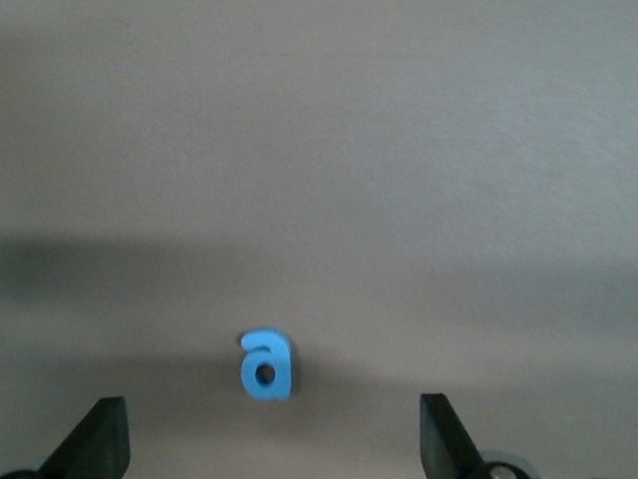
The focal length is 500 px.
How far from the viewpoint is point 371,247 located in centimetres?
24.7

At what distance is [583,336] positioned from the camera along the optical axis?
9.76 inches

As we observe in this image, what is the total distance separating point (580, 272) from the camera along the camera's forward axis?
0.806 ft

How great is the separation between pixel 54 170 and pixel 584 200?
10.40 inches

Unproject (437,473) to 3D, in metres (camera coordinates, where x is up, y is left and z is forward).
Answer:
(-0.060, -0.031, 0.131)

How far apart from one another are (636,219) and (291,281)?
0.560ft

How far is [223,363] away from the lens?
252mm

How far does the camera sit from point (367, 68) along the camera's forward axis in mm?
241

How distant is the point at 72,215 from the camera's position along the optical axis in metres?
0.249

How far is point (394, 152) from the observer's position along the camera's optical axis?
243 millimetres

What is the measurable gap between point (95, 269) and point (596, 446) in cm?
26.5

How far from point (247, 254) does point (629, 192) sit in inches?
7.44

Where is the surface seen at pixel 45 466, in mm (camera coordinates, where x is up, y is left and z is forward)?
(-53, 63, 115)

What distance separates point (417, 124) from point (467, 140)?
0.026 meters

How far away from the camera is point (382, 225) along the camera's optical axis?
0.807ft

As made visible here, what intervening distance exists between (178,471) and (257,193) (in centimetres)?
14.9

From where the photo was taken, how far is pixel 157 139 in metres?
0.245

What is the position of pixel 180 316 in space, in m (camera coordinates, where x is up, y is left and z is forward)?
(-0.038, 0.070, 0.251)
